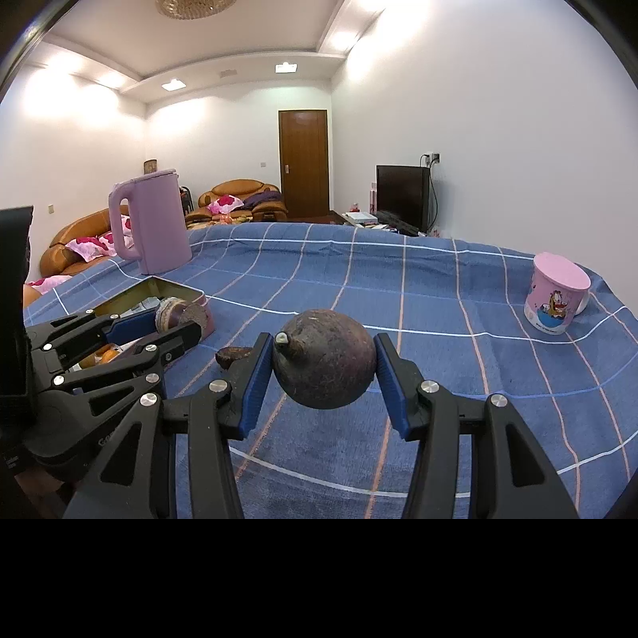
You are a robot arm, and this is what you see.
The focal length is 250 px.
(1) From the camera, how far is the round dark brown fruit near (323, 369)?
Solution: 3.5in
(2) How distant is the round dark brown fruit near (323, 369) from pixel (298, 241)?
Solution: 14.7in
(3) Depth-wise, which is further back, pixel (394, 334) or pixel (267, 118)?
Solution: pixel (267, 118)
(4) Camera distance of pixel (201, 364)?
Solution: 8.6in
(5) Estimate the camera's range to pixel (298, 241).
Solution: 17.6in
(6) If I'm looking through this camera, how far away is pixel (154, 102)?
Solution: 115.2in
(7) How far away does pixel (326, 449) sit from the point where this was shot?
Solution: 5.6in
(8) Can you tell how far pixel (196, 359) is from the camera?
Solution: 8.9in
